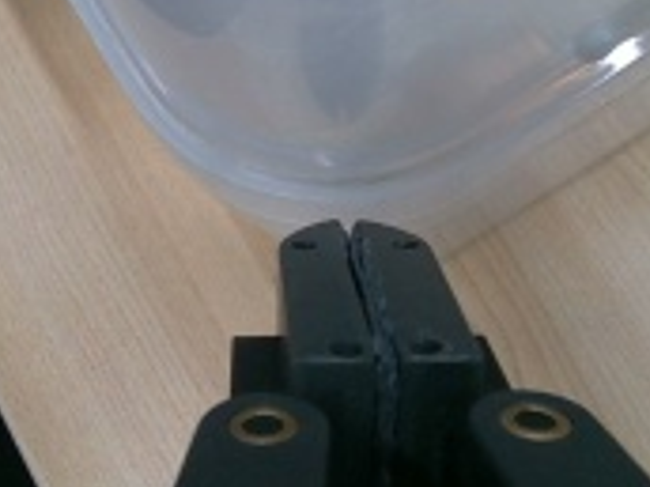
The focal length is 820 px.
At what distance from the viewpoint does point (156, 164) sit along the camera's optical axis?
0.754 feet

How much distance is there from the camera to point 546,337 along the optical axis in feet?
0.703

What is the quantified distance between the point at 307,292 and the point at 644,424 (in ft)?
0.479

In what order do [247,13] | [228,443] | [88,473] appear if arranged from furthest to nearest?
[247,13], [88,473], [228,443]

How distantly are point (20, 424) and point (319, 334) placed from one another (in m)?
0.161

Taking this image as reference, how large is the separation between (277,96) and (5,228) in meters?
0.086

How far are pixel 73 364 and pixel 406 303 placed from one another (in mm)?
153

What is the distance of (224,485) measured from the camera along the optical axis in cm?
6.3

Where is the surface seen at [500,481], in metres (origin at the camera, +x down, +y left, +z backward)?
(0.018, -0.013, -0.064)

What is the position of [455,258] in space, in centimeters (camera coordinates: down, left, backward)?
(0.4, -3.4, -22.0)

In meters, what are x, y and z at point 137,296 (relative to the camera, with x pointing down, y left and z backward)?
(0.014, 0.051, -0.222)

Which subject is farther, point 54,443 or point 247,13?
point 247,13

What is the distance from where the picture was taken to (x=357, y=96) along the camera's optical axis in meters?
0.230

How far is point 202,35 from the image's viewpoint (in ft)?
0.770

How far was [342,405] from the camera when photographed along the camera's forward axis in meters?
0.080

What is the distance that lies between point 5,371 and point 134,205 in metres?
0.057

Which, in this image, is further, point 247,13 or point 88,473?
point 247,13

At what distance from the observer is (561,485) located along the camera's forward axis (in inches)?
2.48

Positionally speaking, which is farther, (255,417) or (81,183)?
(81,183)

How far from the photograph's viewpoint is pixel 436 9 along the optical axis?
0.234 metres

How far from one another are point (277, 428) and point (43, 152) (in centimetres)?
18.4

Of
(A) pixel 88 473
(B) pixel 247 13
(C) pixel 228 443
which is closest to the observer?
(C) pixel 228 443

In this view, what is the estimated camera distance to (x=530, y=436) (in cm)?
7.0
